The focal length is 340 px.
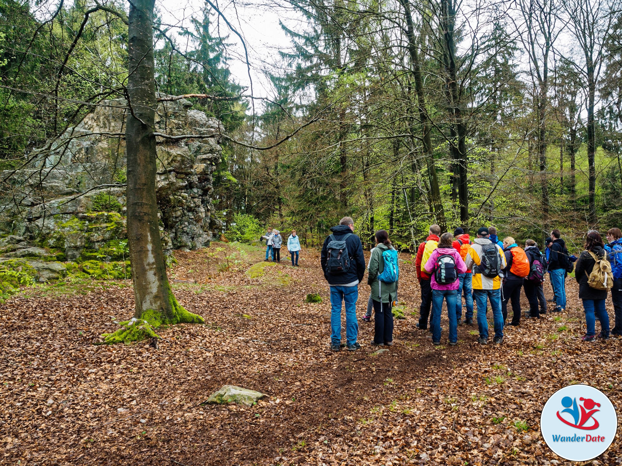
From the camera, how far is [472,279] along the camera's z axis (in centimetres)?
652

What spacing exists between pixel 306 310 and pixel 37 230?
949 centimetres

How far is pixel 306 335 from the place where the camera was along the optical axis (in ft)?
23.6

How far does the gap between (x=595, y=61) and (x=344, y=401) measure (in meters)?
19.9

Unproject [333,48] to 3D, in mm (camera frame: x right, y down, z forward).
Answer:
(687, -5691, 10359)

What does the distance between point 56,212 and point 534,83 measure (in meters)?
17.0

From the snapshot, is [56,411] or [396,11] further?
[396,11]

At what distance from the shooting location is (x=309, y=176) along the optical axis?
38.2ft

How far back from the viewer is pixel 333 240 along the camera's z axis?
18.9ft

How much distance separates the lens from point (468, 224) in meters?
10.4

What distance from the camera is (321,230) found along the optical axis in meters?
23.2

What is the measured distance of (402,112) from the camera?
35.5ft

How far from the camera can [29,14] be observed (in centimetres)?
538

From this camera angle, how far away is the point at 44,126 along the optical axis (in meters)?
6.15

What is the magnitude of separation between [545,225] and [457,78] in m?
5.59

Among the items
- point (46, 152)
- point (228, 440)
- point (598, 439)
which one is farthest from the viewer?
point (46, 152)

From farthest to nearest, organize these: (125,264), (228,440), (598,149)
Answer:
(598,149) → (125,264) → (228,440)

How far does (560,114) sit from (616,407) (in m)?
14.4

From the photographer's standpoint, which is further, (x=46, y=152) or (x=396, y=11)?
(x=396, y=11)

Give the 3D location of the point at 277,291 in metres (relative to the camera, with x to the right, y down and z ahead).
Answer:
(-1.25, 2.15, 12.34)

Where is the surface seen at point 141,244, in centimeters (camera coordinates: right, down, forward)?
(-312, 20, 618)

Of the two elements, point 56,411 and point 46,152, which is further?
point 46,152

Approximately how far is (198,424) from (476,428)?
9.77ft
